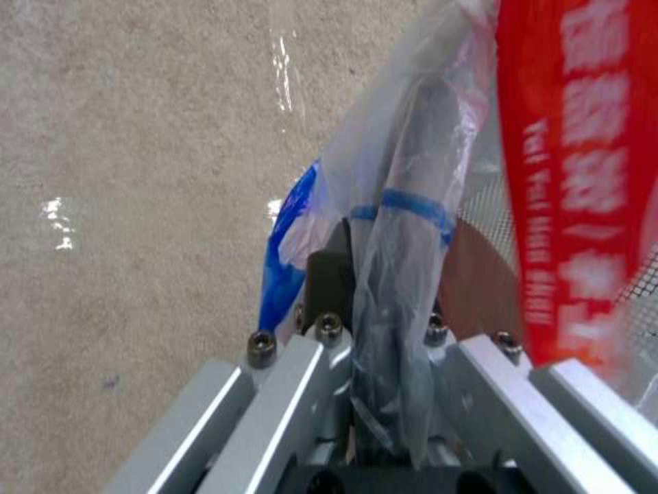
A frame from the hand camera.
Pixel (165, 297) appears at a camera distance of 0.367 m.
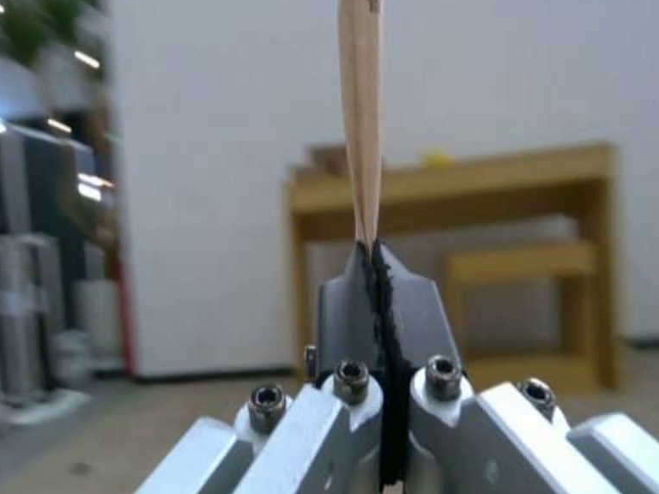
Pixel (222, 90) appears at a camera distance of 2.303 m.
